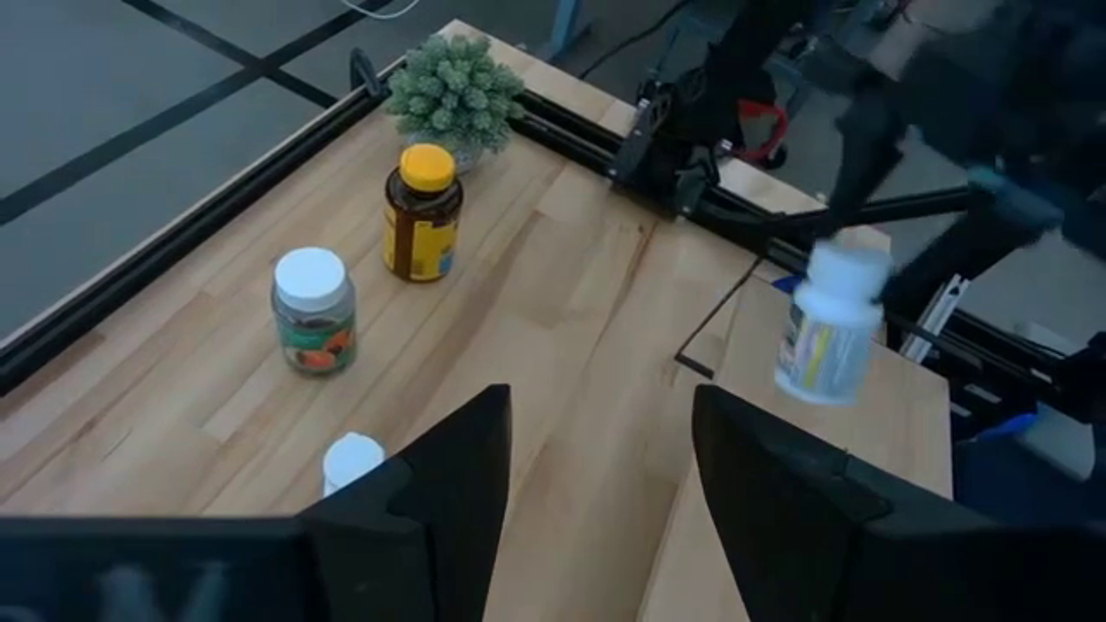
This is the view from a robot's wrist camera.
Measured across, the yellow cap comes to 5 centimeters.
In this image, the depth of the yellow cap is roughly 49 centimeters.
